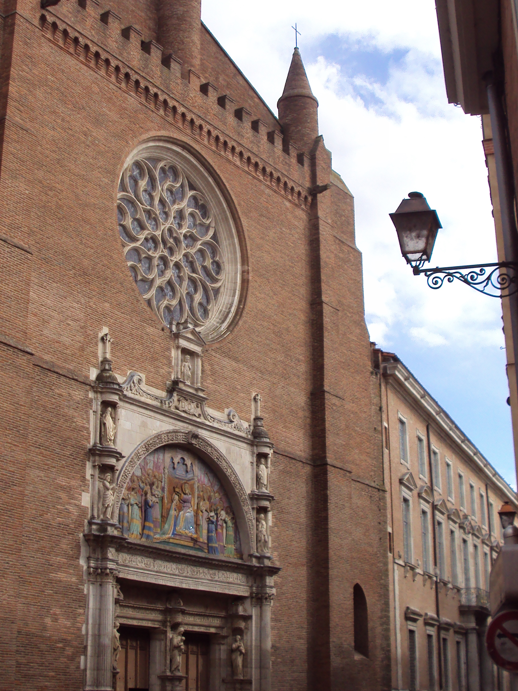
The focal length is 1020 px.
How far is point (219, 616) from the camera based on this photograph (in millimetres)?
22871

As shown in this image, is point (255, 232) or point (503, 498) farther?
point (503, 498)

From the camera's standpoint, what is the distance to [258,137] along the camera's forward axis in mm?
27945

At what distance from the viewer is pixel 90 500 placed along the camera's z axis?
769 inches

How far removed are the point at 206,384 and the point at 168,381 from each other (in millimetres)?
1404

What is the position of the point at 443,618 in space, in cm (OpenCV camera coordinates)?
(661, 981, 3743)

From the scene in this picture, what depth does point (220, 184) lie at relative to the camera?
1032 inches

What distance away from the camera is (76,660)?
18441 millimetres

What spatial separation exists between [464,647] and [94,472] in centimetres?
2555

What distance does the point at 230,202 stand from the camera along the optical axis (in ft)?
86.5

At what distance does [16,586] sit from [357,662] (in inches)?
459

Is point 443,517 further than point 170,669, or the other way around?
point 443,517

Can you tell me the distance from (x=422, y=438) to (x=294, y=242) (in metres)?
12.4

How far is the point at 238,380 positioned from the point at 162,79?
753 cm

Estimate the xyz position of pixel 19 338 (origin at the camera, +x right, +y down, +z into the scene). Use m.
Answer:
(-4.37, -0.13, 18.41)

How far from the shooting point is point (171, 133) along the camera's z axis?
24.8 m

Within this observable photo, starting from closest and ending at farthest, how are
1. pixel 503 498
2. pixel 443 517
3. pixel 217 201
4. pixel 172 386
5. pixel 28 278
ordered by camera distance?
pixel 28 278 → pixel 172 386 → pixel 217 201 → pixel 443 517 → pixel 503 498

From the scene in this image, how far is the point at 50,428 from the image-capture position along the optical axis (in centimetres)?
1905

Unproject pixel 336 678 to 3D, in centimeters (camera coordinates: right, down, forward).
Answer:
(183, 792, 2473)

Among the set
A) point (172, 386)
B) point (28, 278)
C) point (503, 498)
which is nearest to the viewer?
point (28, 278)

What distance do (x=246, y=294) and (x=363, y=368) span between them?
521 cm

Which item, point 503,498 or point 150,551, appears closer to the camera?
point 150,551

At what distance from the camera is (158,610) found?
21262 mm
